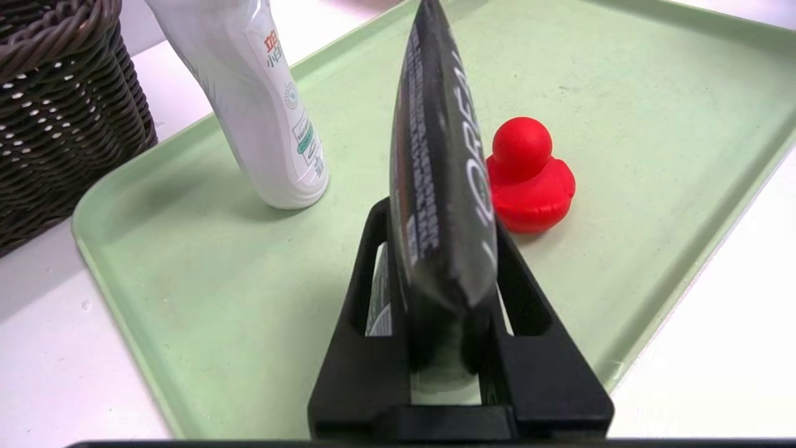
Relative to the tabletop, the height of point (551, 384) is 3.7 in.
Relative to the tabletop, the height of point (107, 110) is 2.0 in.
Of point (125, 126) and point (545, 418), point (125, 126) is lower.
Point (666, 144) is 0.0 in above the tabletop.
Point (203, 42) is 4.0 in above the tabletop.
